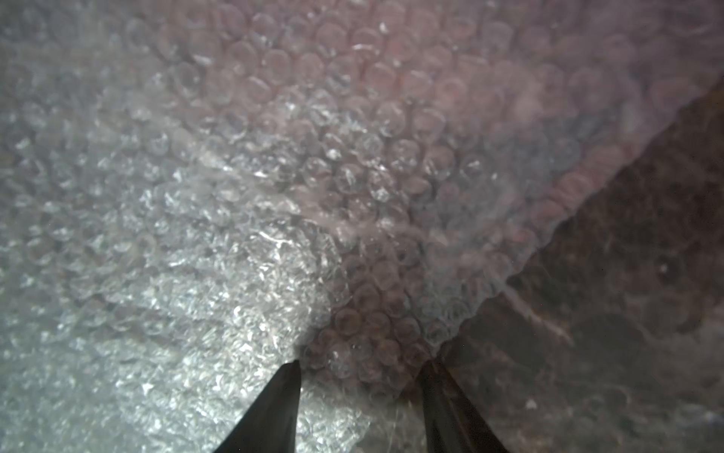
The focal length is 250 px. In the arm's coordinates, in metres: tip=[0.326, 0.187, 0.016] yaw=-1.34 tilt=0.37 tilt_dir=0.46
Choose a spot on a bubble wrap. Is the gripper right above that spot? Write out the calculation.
Bubble wrap: pixel (273, 177)
Spot straight below the gripper: (360, 373)
Offset right in the picture ≈ -0.031 m
Offset up in the picture ≈ 0.069 m
Picture right, in the arm's axes = (cos(yaw), sin(yaw)) = (cos(-1.34), sin(-1.34)) = (0.229, -0.973)
Picture up, in the arm's axes = (-sin(yaw), cos(yaw)) = (0.973, 0.229)
Move = offset right · picture right + offset up · picture up = -0.031 · (0.229, -0.973) + 0.069 · (0.973, 0.229) = (0.060, 0.046) m
Target = tip + move = (0.326, 0.187) + (0.060, 0.046) = (0.386, 0.233) m
Distance to move = √(0.060² + 0.046²) = 0.076 m
Lined up (within 0.02 m)? 0.076 ≥ 0.02, so no
